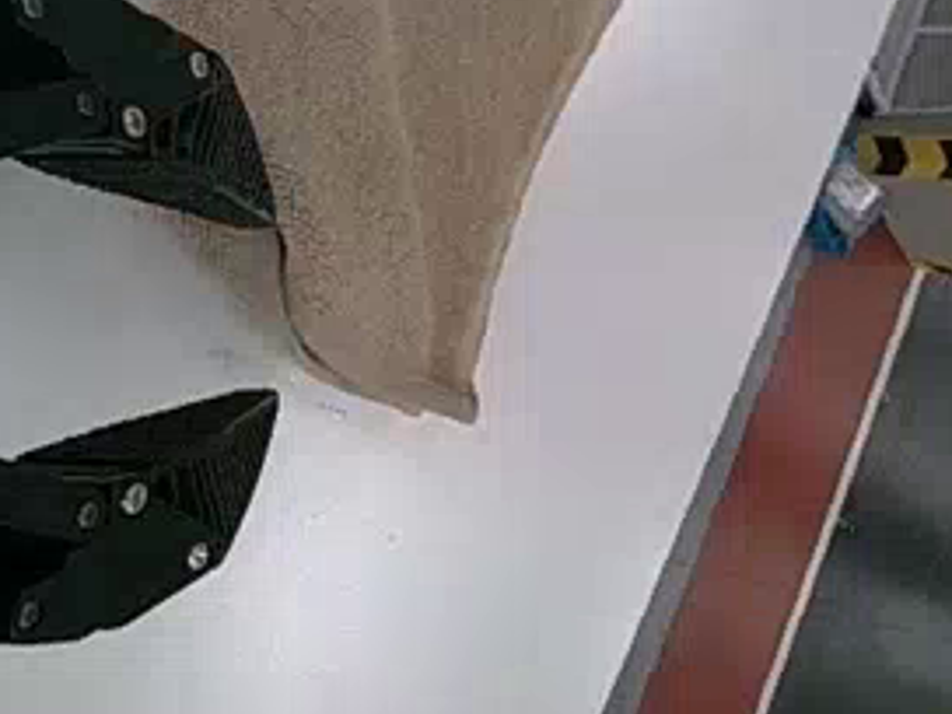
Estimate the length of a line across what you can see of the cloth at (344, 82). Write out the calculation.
Physical span ≈ 13.9 cm
Opposite edges: (176, 22), (538, 152)
Apparent span = √((538 − 176)² + (152 − 22)²) = 385 px
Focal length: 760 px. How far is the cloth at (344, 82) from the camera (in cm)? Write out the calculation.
Depth = focal length × physical span / apparent span = 760 × 13.9 / 385 = 27.4 cm
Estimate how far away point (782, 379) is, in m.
2.323
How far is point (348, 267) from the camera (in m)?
0.262
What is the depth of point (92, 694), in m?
0.241
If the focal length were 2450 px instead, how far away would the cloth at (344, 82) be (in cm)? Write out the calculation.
Depth = focal length × physical span / apparent span = 2450 × 13.9 / 385 = 88.5 cm
